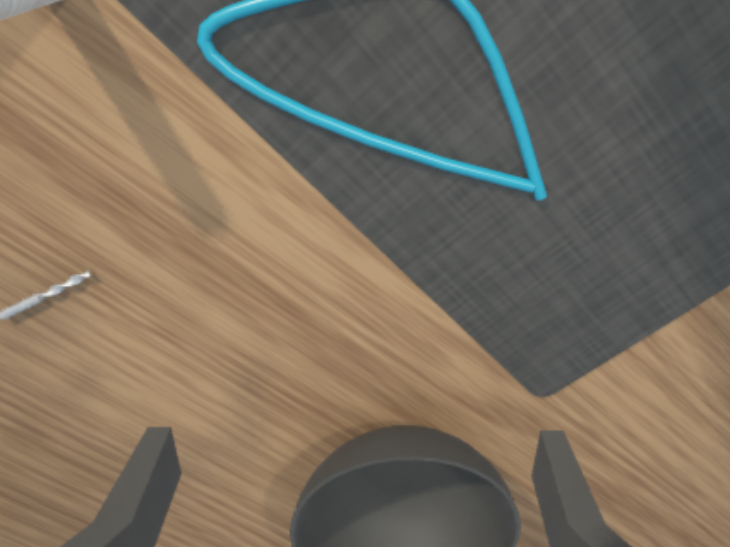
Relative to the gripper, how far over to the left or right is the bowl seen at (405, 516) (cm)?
right 1.9 cm

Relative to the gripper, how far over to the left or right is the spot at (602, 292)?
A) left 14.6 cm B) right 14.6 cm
B)

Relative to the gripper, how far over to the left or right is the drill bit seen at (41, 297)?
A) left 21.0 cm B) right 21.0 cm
A)

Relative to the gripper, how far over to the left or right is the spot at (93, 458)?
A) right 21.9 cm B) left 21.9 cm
B)

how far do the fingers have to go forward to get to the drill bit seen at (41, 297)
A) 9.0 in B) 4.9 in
A)

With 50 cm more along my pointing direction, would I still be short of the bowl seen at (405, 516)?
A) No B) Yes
A)

